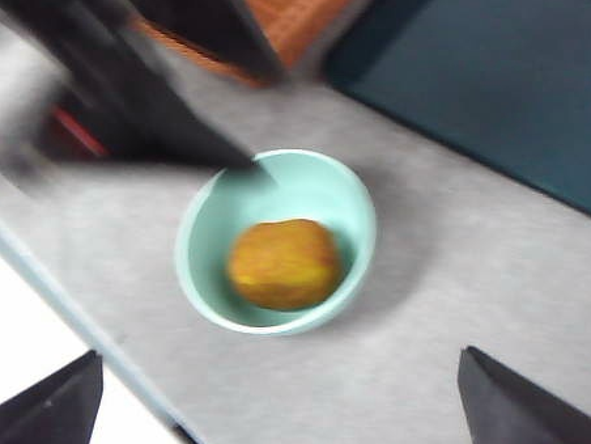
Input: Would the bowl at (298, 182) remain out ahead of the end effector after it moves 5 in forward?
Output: Yes.
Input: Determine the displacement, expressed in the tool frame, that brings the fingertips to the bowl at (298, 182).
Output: You'd move 0.012 m right, 0.044 m down and 0.275 m forward.
